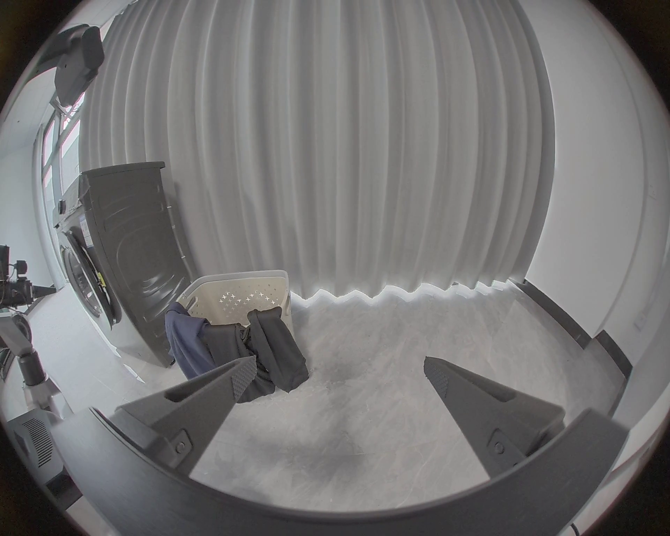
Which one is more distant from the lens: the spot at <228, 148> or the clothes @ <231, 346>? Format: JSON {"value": "spot at <228, 148>"}
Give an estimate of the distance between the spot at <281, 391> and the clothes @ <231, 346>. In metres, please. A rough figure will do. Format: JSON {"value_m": 0.29}
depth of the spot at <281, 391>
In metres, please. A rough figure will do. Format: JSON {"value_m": 0.57}
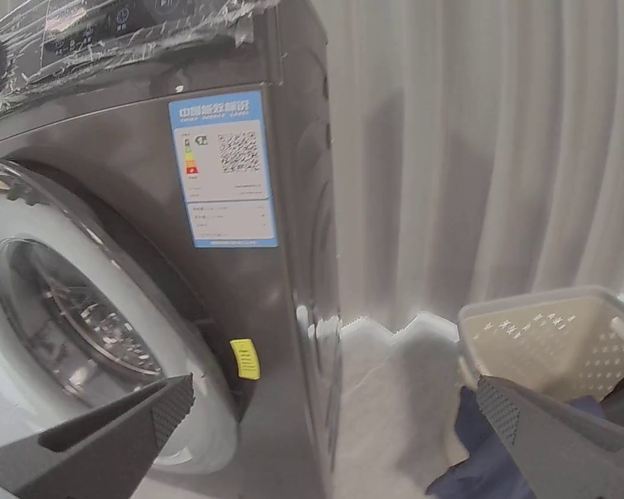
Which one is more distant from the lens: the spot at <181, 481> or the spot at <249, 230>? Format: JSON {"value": "spot at <181, 481>"}
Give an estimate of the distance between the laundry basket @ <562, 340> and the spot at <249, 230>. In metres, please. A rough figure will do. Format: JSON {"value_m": 0.74}
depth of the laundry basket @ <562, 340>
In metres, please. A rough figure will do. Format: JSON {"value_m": 0.56}
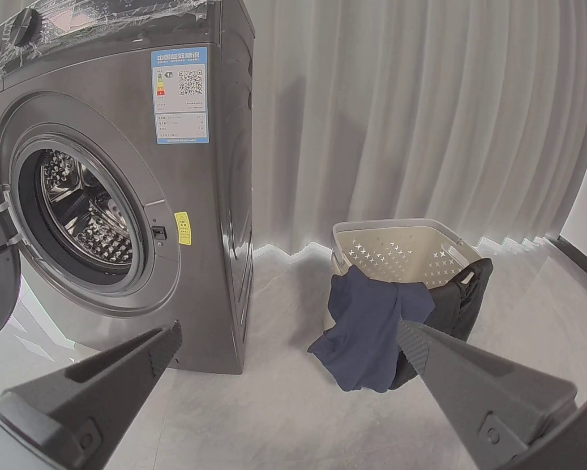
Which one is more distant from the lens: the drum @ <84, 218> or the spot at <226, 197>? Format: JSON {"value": "drum @ <84, 218>"}
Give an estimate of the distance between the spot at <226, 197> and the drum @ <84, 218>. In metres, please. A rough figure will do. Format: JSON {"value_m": 0.57}
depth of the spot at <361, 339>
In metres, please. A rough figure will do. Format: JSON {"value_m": 0.44}
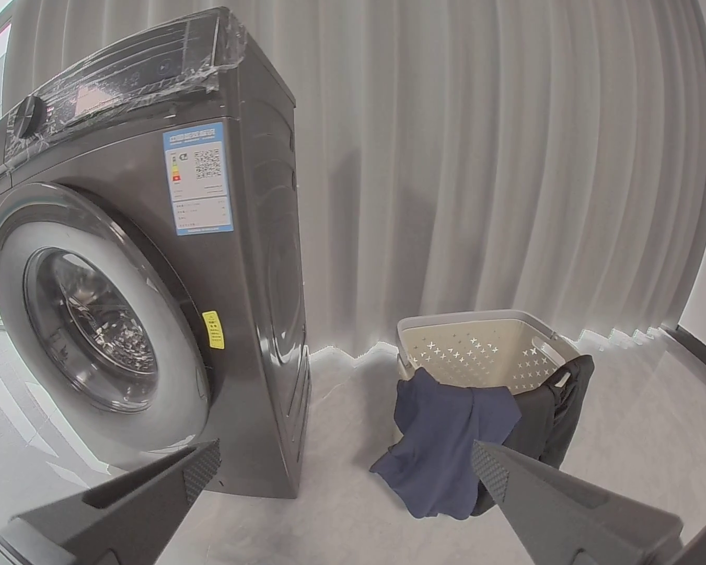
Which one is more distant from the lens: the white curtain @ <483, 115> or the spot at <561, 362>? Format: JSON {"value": "white curtain @ <483, 115>"}
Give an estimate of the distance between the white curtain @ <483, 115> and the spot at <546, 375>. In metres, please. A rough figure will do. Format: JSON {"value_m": 0.76}
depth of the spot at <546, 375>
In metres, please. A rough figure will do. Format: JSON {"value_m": 0.56}
